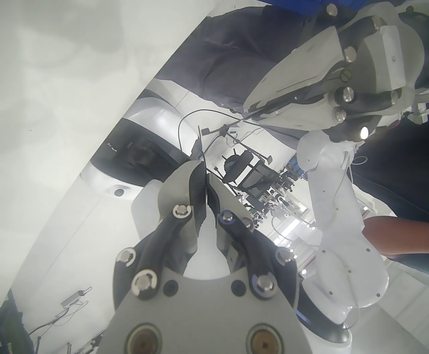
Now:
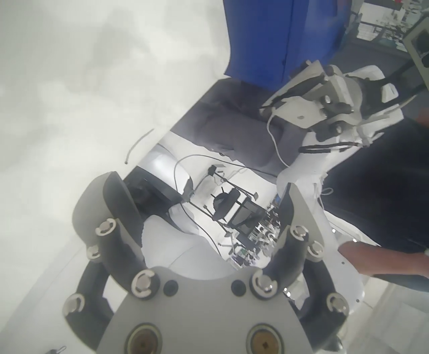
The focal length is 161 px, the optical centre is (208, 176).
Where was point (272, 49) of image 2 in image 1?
out of view
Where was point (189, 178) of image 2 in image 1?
[198, 138]
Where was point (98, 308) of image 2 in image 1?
on the gripper
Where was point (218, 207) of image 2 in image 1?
[229, 170]
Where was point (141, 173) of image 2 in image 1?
[143, 132]
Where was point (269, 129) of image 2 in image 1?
hidden
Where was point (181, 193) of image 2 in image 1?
[189, 154]
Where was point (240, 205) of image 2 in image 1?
[252, 168]
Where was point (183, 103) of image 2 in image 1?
[173, 31]
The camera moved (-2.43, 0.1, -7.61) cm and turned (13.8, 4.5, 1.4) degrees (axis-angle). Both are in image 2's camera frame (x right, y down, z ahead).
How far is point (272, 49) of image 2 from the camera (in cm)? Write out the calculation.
In image 1: out of view, so can't triangulate
Estimated depth ≈ 36.8 cm
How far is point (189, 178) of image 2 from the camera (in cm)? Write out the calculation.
In image 1: (198, 138)
Lens distortion: small
Corrected for the turn = (198, 138) rotated by (-13.8, -4.5, -1.4) degrees = (185, 178)
Disparity in x = 185 − 189 = -4 px, too small to triangulate
Estimated depth ≈ 118.6 cm
